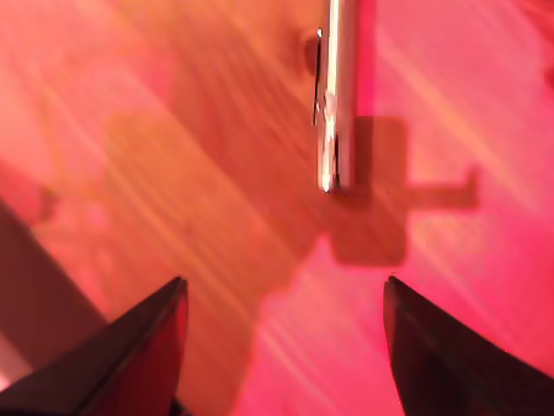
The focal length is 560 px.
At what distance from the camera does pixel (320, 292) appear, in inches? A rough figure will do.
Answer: Its depth is about 10 in.
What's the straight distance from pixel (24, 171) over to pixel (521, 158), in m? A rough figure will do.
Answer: Looks like 0.23 m.
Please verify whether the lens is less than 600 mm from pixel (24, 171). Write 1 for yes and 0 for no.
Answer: 1
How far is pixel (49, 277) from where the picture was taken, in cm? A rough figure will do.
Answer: That's 27 cm.
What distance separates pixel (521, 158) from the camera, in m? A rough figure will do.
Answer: Looks like 0.25 m.
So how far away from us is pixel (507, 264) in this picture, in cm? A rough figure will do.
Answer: It's about 25 cm away.
